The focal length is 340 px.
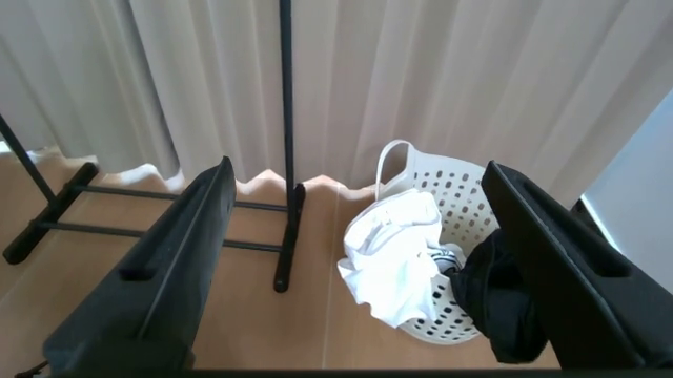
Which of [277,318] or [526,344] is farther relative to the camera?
[277,318]

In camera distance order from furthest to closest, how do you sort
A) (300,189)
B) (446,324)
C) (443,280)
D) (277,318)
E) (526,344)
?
(300,189) → (277,318) → (446,324) → (443,280) → (526,344)

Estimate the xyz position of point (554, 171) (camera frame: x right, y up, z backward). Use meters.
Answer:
(0.735, 0.062, -1.138)

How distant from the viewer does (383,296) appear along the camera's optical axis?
26.97 inches

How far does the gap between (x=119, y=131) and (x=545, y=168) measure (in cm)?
140.6

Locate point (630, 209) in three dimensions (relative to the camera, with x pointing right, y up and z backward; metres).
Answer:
(0.852, -0.055, -0.978)

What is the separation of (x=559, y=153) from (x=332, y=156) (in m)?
0.732

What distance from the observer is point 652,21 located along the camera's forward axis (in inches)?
31.69

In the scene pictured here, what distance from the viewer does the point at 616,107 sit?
95.6 cm

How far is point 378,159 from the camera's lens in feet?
3.794

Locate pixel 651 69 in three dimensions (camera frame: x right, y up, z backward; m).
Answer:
(0.815, 0.311, -0.874)

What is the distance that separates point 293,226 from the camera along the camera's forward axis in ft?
3.463

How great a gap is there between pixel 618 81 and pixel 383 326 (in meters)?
0.911

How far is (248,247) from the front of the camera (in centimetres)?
102.7

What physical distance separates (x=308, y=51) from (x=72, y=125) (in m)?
0.835

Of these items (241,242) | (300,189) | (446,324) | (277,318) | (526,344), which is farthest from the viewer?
(300,189)

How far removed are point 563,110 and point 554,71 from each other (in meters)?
0.135

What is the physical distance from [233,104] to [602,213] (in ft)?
3.906

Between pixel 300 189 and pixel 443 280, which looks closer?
pixel 443 280

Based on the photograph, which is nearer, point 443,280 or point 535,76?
point 443,280

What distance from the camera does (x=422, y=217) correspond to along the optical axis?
27.96 inches

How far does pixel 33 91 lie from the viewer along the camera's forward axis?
102.8 cm

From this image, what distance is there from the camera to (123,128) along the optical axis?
1.110m
